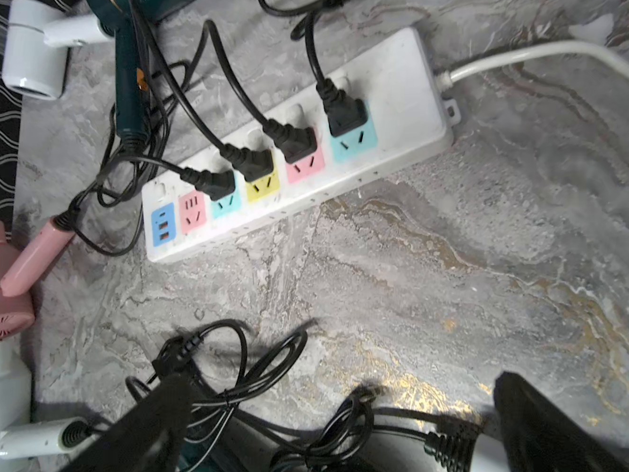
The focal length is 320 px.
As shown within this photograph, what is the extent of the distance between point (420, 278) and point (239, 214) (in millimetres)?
152

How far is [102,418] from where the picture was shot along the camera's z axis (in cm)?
40.6

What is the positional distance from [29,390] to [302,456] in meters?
0.458

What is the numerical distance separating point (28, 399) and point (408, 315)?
0.549m

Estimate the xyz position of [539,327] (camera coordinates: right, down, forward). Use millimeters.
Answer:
(133, 50, 178)

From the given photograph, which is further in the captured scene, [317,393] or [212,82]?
[212,82]

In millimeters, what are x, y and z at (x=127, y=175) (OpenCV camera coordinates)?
(-230, -71, 416)

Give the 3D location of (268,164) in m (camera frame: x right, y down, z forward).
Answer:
(-0.035, -0.053, 0.252)

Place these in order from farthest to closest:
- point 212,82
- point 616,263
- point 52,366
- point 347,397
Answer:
1. point 52,366
2. point 212,82
3. point 347,397
4. point 616,263

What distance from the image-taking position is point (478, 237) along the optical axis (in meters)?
0.198

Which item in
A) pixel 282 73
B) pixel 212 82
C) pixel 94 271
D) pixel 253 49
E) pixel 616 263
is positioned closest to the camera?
pixel 616 263

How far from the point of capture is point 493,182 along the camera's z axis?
194 millimetres

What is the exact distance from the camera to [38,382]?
1.619ft

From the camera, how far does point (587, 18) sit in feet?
0.549

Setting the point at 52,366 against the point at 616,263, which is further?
the point at 52,366

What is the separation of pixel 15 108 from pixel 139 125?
0.493 m

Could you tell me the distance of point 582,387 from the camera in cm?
16.6

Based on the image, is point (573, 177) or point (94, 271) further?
point (94, 271)

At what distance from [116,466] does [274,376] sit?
17.6cm

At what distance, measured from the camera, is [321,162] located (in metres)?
0.229

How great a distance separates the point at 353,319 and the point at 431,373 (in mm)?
64

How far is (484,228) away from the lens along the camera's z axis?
0.196 m

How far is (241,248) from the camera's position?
0.309 meters
